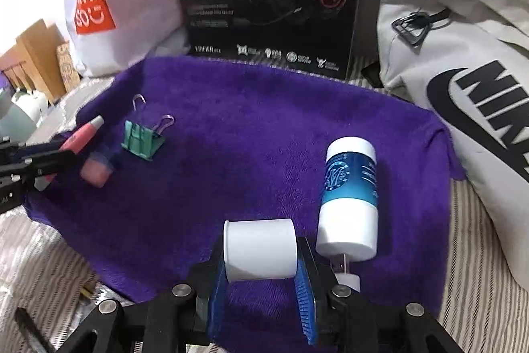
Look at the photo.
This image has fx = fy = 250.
Prompt: Between the blue-and-white bottle and the white cap, what's closest to the camera?
Response: The white cap is nearer the lens.

Prompt: Before I pick it up, is the white cap wider than 2 cm? Write 1 for yes and 0 for no.
Response: 1

Prompt: Along the viewing direction, how far away is the earpick?
Response: That's 17.4 cm.

Prompt: I'd like the distance from the camera to the binder clip.
Response: It's about 19.8 cm away.

